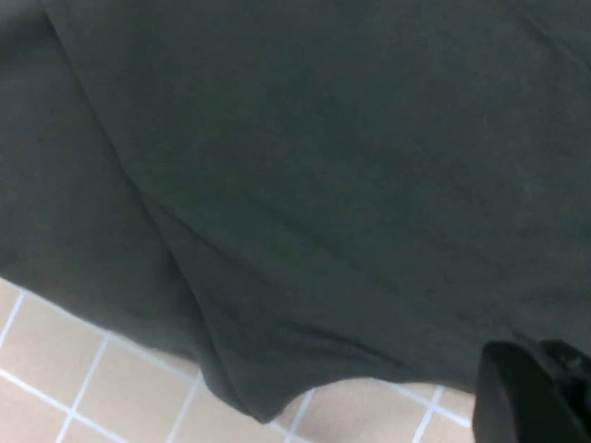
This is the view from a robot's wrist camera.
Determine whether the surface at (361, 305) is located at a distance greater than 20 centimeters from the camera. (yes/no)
Yes.

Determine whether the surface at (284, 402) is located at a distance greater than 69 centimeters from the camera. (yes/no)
No.

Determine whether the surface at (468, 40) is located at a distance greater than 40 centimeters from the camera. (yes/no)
No.

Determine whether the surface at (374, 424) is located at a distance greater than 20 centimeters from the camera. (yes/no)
Yes.

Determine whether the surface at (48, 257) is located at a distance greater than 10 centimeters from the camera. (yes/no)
Yes.

